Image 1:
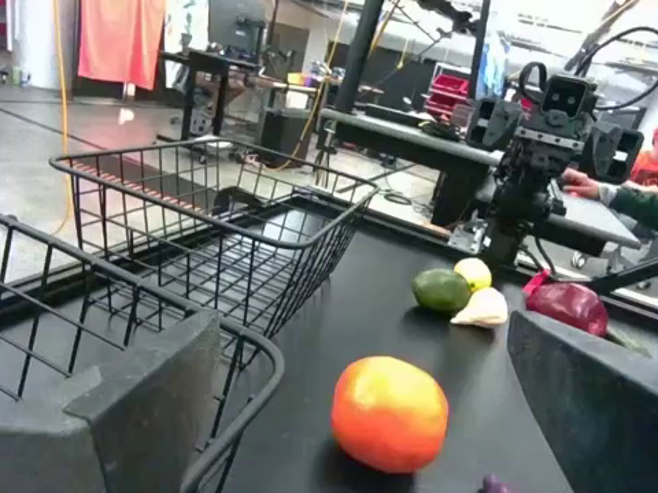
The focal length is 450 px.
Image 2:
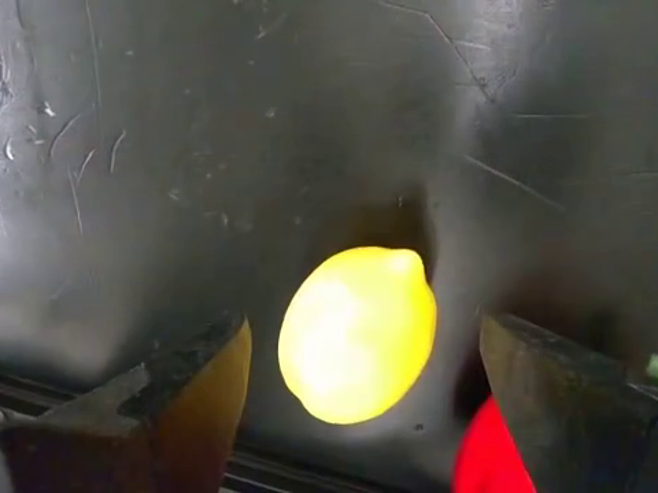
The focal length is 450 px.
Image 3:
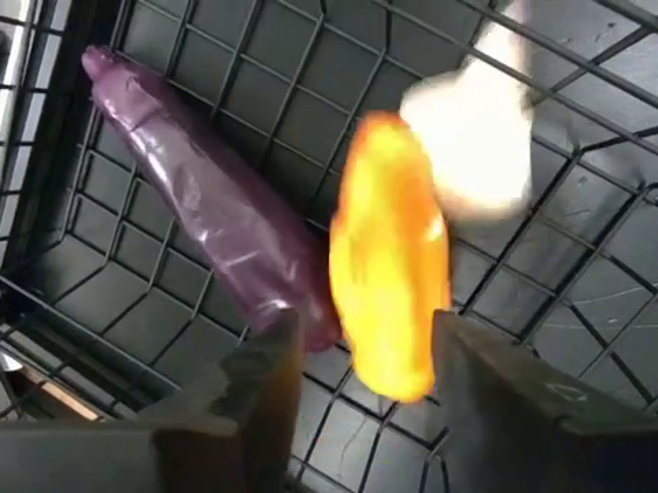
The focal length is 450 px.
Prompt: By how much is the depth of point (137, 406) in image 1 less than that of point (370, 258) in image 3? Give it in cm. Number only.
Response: 8.2

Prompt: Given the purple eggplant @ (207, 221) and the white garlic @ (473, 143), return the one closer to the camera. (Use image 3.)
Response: white garlic

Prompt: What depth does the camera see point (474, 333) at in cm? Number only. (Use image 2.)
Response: 17.2

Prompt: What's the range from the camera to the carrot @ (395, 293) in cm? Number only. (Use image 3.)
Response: 14.9

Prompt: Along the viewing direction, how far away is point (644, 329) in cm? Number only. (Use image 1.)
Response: 64.3

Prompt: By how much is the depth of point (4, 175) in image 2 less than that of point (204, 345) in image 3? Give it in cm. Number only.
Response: 5.2

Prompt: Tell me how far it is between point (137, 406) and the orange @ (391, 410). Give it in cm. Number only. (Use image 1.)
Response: 21.8

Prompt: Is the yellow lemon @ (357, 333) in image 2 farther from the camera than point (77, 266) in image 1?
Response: No.

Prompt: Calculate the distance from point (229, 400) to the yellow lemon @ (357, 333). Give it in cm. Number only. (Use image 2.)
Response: 5.9

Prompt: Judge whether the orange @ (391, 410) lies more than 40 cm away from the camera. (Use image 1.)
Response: No.

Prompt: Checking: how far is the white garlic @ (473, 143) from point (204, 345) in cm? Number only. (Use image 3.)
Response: 17.1

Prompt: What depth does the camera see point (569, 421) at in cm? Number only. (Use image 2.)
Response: 7.2

